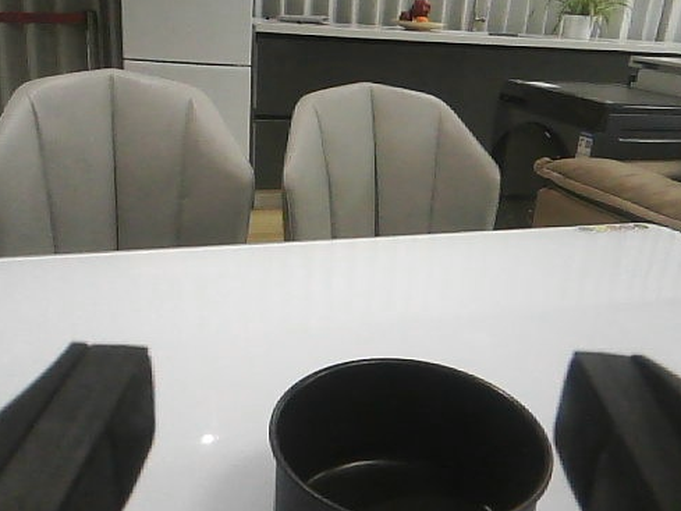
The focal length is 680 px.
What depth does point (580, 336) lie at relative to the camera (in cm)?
77.7

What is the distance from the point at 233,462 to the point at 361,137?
3.352 ft

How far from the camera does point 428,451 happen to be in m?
0.527

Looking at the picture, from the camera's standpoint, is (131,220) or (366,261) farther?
(131,220)

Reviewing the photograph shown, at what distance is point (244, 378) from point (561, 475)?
0.934 ft

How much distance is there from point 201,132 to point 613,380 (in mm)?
1267

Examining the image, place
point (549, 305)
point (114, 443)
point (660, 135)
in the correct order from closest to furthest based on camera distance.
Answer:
1. point (114, 443)
2. point (549, 305)
3. point (660, 135)

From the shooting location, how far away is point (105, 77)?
1302 mm

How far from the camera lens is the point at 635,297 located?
2.959 feet

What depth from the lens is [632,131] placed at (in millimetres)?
2148

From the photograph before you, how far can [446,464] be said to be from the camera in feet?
1.708

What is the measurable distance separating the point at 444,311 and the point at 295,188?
22.04 inches

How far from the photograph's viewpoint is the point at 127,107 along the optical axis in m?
1.304

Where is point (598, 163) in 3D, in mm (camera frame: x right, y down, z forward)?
(731, -261, 1936)

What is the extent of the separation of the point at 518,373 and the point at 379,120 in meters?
0.897

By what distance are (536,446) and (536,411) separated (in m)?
0.204

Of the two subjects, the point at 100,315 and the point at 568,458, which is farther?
the point at 100,315

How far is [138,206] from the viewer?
1313 millimetres

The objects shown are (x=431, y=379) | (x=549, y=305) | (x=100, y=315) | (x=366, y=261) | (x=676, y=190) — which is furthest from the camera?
(x=676, y=190)

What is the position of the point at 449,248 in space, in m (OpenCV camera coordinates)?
(0.163, -0.010, 1.023)

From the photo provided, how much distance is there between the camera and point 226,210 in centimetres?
129.0

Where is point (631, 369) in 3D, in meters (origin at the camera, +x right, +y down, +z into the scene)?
(0.043, 0.017, 0.101)

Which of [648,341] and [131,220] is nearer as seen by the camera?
[648,341]
